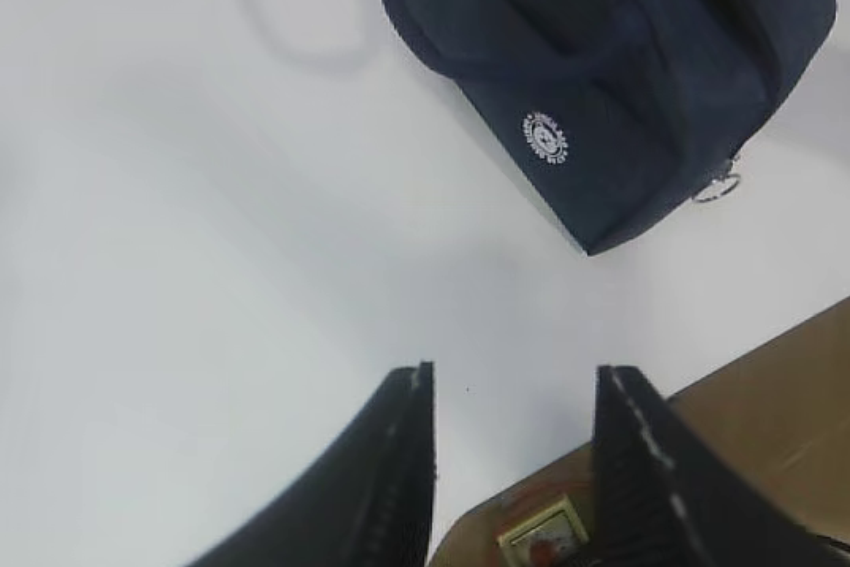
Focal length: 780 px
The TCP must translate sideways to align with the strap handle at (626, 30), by 0.051 m right.
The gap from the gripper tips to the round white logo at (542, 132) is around 0.340 m.
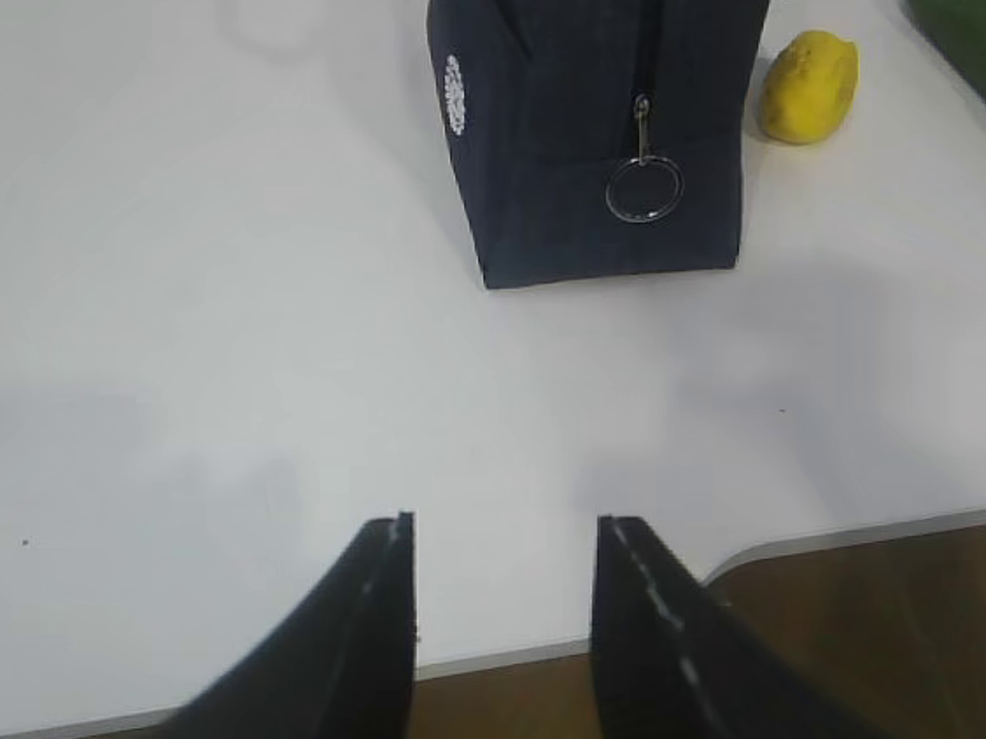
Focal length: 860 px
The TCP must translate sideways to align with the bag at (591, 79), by 0.033 m right.
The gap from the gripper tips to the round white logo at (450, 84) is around 0.321 m.
